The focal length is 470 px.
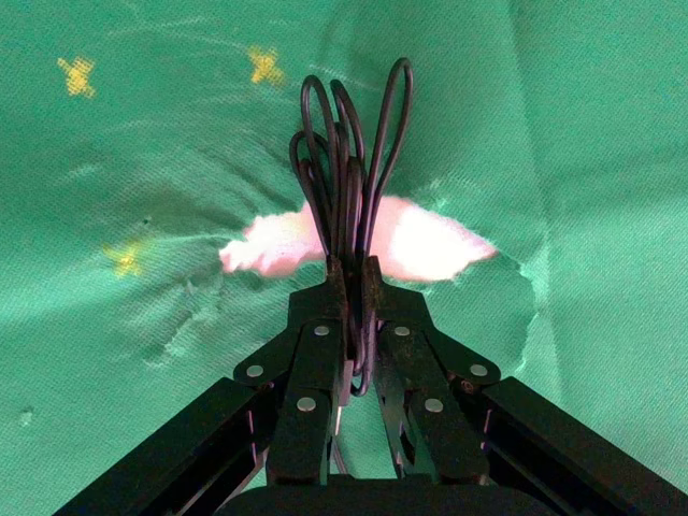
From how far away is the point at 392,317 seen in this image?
4.85 inches

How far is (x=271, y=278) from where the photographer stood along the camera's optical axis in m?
0.178

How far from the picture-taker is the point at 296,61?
173mm

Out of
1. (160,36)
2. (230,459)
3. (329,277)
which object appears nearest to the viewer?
(230,459)

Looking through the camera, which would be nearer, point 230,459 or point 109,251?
point 230,459

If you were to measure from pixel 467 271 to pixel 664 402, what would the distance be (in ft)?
0.338

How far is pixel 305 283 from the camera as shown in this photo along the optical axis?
0.180 m

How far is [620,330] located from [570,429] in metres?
0.131

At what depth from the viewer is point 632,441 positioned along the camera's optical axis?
0.656 ft

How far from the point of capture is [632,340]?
19.6cm

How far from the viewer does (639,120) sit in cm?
18.9

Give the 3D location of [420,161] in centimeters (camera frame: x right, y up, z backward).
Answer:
(2.9, 3.7, -18.1)

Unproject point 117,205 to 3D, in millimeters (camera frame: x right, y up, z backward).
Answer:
(-84, 19, -170)

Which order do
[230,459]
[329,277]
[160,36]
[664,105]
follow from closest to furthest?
[230,459], [329,277], [160,36], [664,105]

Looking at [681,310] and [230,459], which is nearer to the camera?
[230,459]

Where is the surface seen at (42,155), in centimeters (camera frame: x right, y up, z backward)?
(-11.0, 3.8, -16.6)

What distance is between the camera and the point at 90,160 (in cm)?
16.8

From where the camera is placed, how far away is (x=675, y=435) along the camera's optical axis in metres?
0.202

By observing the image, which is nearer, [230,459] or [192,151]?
[230,459]

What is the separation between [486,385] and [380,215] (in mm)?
94

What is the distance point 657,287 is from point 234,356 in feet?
0.565

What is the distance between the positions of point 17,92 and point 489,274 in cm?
18.9

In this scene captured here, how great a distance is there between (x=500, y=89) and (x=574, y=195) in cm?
5.1
